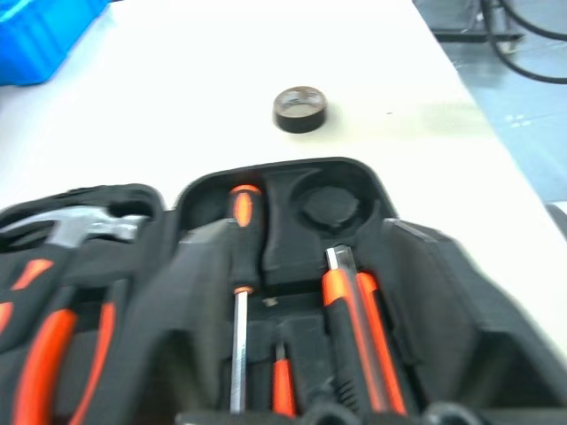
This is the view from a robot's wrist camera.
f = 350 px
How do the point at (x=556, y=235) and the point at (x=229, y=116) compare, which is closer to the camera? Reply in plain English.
Closer: the point at (x=556, y=235)
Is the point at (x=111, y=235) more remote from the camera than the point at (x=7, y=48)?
No
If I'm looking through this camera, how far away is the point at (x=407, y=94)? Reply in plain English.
Roughly 33.5 cm from the viewpoint.
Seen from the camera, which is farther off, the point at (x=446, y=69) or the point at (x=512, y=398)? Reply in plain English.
The point at (x=446, y=69) sits farther back.
